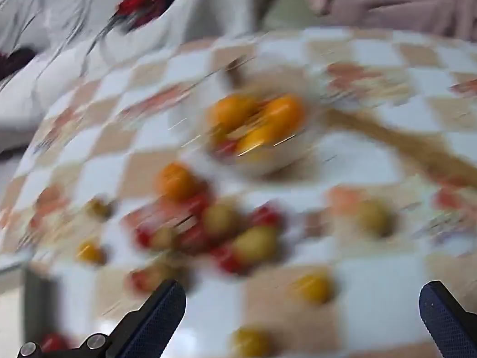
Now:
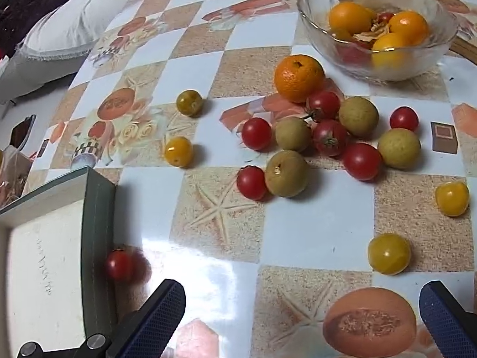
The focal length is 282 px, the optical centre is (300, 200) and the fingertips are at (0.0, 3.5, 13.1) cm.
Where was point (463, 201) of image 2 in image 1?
[322, 289]
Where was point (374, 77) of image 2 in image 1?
[247, 174]
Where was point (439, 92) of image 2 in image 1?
[317, 175]
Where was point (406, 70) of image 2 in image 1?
[271, 164]
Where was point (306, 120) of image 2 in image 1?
[179, 227]
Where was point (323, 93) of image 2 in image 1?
[197, 197]
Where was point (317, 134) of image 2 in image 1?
[182, 242]
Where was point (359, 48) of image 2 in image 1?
[228, 149]
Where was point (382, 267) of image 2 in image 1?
[238, 357]
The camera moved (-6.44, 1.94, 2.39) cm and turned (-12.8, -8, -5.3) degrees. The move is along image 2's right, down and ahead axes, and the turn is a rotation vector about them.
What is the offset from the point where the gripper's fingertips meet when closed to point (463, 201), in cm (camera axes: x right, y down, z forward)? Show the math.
In image 1: (322, 289)
Lens distortion: too large to triangulate
Depth ≈ 14.6 cm
Right of the camera ≈ 9.5 cm
Down from the camera ≈ 0.0 cm
Offset = (right, down, depth) - fingertips = (9.5, 0.0, 14.6) - (0.0, 3.5, 13.1) = (9.5, -3.5, 1.5) cm
Would the fingertips close on that exact spot? no
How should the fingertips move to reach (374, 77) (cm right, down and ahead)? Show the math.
In image 1: (247, 174)
Lens distortion: too large to triangulate
Depth ≈ 19.0 cm
Right of the camera ≈ 5.5 cm
Down from the camera ≈ -9.1 cm
Offset = (right, down, depth) - fingertips = (5.5, -9.1, 19.0) - (0.0, 3.5, 13.1) = (5.5, -12.6, 5.9) cm
Would the fingertips close on that exact spot? no
